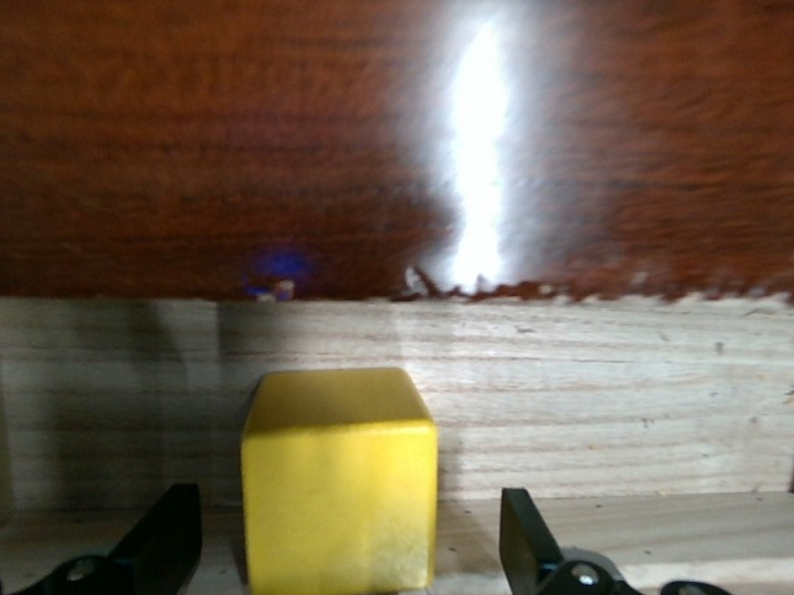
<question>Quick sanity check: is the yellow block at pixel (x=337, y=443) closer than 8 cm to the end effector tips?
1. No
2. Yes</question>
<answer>2.</answer>
